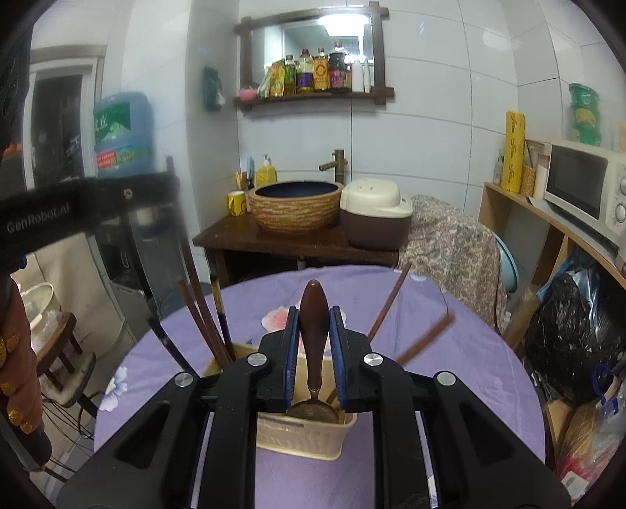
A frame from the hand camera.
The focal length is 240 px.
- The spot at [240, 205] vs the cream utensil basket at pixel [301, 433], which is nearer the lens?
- The cream utensil basket at pixel [301, 433].
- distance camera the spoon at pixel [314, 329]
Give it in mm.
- About 123 millimetres.
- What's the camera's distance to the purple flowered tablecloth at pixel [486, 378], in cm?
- About 29.3 centimetres.
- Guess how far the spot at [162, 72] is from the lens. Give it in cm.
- About 64.7 centimetres.
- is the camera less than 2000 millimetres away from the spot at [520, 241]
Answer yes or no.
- Yes.
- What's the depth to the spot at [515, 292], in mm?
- About 827 millimetres.
